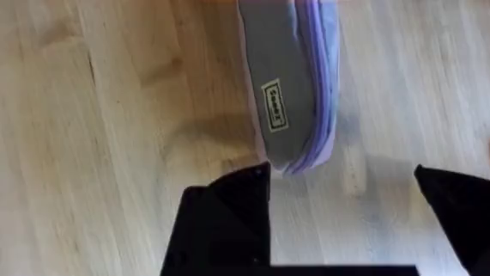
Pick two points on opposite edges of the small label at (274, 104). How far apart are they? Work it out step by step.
Physical size ≈ 4.0 cm
Endpoints: (269, 81), (280, 130)
Size in pixels = sqrt((280 - 269)^2 + (130 - 81)^2) = 50 px
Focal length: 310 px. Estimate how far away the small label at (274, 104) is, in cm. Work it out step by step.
Depth = focal length * physical size / size in pixels = 310 * 4.0 / 50 = 24.8 cm
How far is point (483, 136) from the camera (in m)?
0.310
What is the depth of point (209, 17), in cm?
31.1
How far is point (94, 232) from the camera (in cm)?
31.5
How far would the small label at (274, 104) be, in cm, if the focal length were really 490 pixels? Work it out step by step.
Depth = focal length * physical size / size in pixels = 490 * 4.0 / 50 = 39.2 cm
